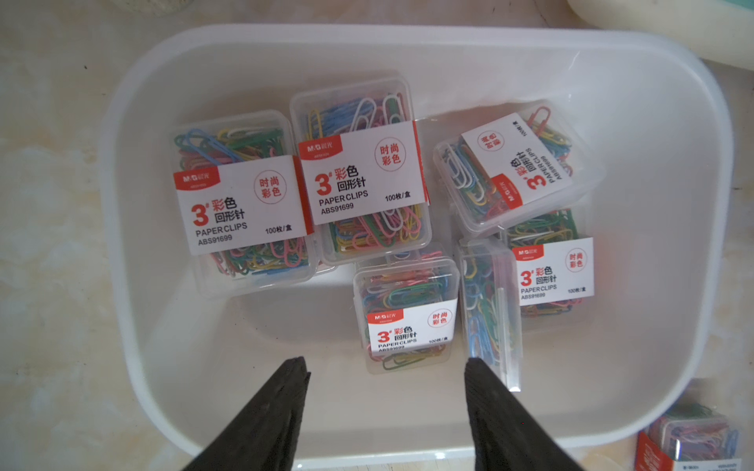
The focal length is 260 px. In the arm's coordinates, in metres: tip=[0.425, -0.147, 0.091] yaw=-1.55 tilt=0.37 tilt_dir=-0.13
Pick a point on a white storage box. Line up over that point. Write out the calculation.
White storage box: pixel (637, 94)
Where the gripper would land: (375, 330)
Offset right in the image ≈ 0.117 m
Offset up in the image ≈ 0.104 m
Image right, in the arm's axes = (cos(yaw), sin(yaw)) = (cos(-1.55), sin(-1.55)) = (0.021, -1.000)
Image up, in the arm's axes = (-sin(yaw), cos(yaw)) = (1.000, 0.021)
Move = offset right × image right + offset up × image up = 0.117 × (0.021, -1.000) + 0.104 × (1.000, 0.021) = (0.106, -0.115) m
Goal = tip + move = (0.425, -0.147) + (0.106, -0.115) = (0.531, -0.262) m
Length of the move = √(0.106² + (-0.115)²) = 0.156 m
Lined up to begin with (within 0.02 m)? 0.156 ≥ 0.02, so no
